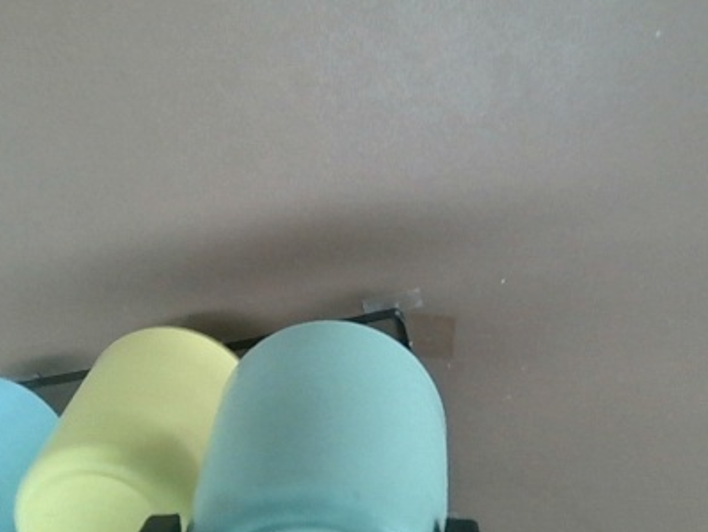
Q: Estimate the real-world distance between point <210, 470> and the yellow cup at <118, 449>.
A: My estimate is 73 mm.
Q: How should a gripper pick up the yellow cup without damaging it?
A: Grip its sides gently
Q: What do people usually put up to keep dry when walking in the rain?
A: An umbrella
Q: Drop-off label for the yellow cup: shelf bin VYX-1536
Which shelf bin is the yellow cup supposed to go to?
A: Shelf bin VYX-1536
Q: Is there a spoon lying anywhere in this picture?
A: No, there is no spoon in view.
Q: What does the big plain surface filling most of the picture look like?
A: A smooth greyish-brown surface
